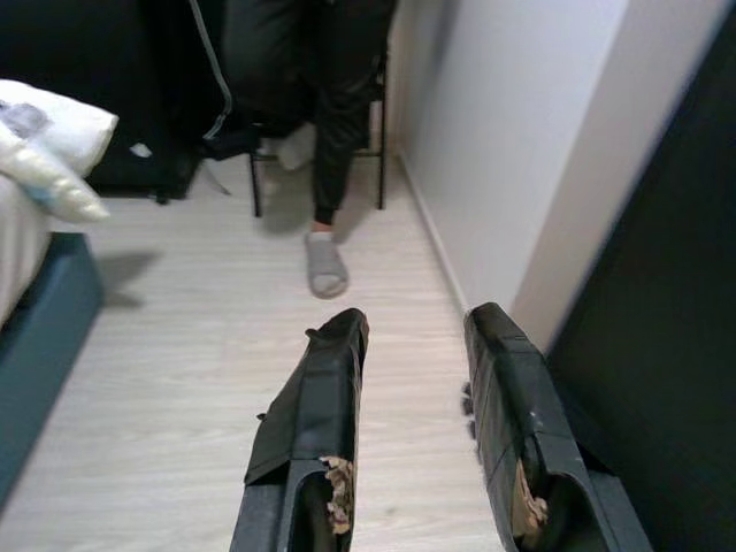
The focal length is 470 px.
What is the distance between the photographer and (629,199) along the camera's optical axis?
707mm

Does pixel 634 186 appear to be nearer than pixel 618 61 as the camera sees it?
No

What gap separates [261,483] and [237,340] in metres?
1.06

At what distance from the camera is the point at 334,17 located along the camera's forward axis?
3.210ft

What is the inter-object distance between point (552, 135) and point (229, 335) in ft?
2.59

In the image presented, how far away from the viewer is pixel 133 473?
84.1cm

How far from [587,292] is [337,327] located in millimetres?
829

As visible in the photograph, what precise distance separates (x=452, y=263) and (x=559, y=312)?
362mm

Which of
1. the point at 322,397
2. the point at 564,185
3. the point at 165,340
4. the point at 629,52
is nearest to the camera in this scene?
the point at 322,397

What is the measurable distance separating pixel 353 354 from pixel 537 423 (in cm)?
3.1

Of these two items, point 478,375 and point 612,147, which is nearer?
point 478,375

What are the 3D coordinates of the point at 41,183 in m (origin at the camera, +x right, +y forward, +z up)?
(-0.573, 0.825, 0.149)

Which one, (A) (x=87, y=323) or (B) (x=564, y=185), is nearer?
(B) (x=564, y=185)

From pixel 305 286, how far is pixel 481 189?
515mm

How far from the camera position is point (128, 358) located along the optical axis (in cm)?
101.9

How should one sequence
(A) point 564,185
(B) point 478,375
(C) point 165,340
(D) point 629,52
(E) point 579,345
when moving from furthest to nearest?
(C) point 165,340 > (E) point 579,345 > (A) point 564,185 > (D) point 629,52 > (B) point 478,375

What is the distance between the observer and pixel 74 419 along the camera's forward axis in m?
0.91

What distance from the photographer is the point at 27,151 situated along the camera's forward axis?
0.80 metres

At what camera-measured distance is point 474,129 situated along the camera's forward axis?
3.291 feet

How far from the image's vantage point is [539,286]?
0.81m

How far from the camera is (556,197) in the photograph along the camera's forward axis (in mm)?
709

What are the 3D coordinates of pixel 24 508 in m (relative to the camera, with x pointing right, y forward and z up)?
(-0.579, 0.795, -0.406)

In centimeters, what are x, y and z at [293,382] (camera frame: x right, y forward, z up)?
(-1.2, 7.6, -1.8)
